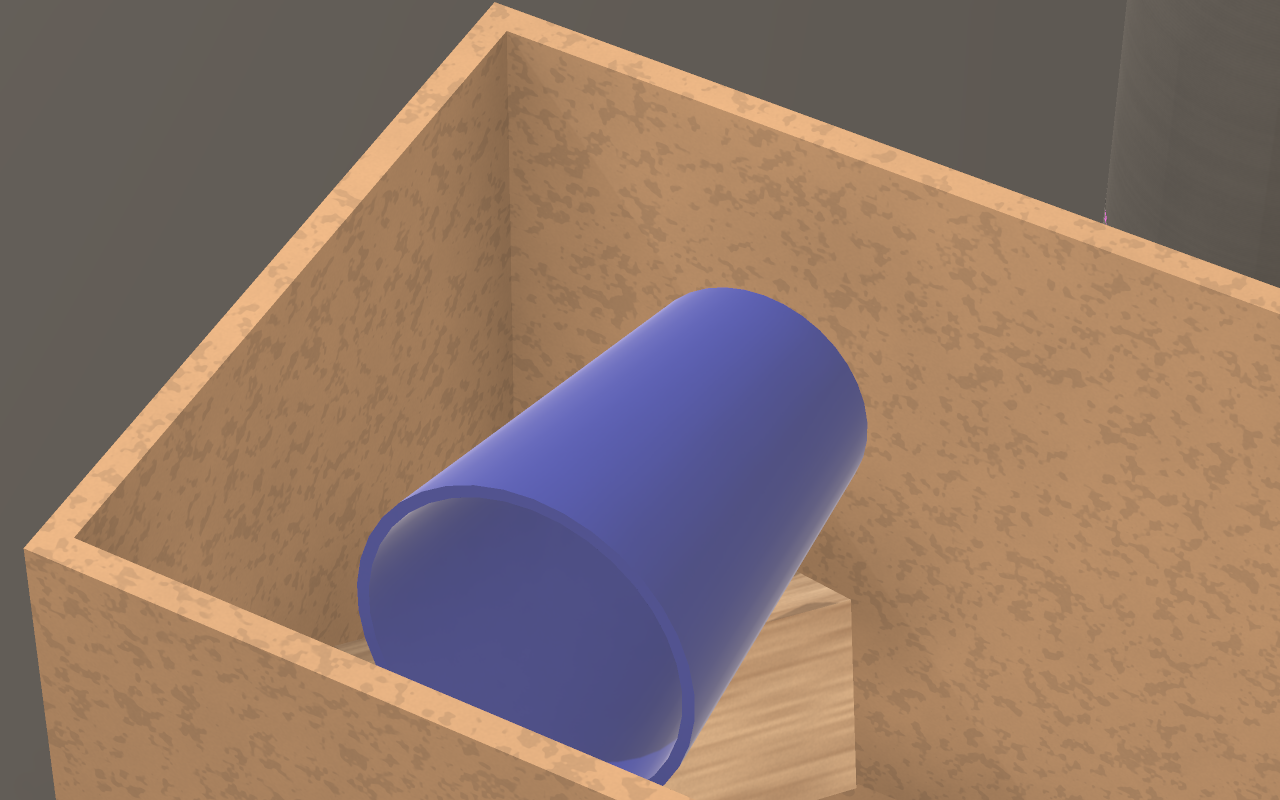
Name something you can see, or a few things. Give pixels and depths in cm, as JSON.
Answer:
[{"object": "cup", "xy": [657, 487], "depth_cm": 100.5}]

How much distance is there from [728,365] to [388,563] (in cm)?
8.8

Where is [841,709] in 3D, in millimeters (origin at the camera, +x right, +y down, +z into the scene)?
(49, 75, 1143)

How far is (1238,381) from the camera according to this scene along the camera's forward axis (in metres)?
1.065

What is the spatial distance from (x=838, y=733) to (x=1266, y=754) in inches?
4.08

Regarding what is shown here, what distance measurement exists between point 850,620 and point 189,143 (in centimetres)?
35.1

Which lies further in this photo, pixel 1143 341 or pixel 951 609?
pixel 951 609

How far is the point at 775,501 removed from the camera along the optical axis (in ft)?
3.386

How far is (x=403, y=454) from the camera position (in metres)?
1.145

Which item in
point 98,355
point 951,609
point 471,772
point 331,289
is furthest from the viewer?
point 98,355

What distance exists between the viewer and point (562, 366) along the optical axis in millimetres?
1180

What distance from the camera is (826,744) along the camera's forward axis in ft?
3.753

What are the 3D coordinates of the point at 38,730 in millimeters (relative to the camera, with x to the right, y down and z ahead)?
(-159, 87, 1246)

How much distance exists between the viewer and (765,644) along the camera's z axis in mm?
1126

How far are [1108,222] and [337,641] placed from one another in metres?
0.215

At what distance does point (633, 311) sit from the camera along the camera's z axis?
115.3 cm

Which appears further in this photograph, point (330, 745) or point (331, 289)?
point (331, 289)

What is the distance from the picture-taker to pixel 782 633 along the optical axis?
1128 millimetres
